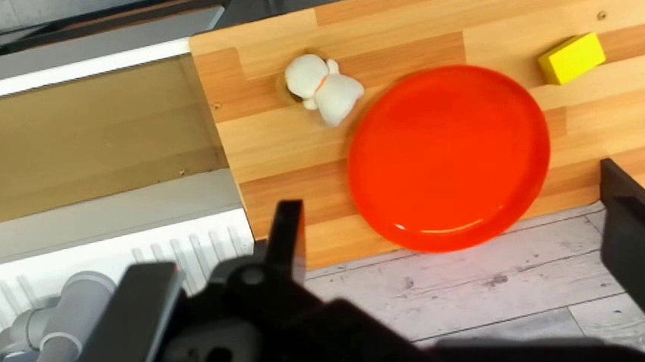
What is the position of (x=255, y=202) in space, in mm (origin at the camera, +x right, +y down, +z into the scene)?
(-61, 19, 510)

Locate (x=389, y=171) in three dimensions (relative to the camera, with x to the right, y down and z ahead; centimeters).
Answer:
(6.2, -0.8, 50.1)

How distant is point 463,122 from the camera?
1.571ft

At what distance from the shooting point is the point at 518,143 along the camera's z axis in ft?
1.601

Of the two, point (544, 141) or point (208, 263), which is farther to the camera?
point (208, 263)

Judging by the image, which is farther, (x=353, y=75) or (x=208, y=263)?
(x=208, y=263)

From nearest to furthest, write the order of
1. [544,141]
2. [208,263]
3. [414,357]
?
[414,357] → [544,141] → [208,263]

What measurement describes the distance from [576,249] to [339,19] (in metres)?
0.290

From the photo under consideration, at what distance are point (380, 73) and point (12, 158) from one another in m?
0.392

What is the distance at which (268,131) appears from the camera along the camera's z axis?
1.567 ft

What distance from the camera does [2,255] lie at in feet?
1.876

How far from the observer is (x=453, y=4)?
0.430 m

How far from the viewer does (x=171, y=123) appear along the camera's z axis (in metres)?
0.574

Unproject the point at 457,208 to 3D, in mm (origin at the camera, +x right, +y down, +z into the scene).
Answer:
(128, 26, 517)

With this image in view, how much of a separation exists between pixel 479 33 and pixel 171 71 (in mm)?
294

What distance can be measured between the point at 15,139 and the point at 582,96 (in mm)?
547

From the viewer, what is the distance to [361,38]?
1.447ft

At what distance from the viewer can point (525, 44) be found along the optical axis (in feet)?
1.469

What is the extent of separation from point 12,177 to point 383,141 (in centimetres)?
39.2

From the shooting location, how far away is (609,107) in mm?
478

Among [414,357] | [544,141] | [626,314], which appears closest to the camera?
[414,357]

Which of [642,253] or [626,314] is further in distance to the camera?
[626,314]

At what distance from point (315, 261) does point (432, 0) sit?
0.266 meters
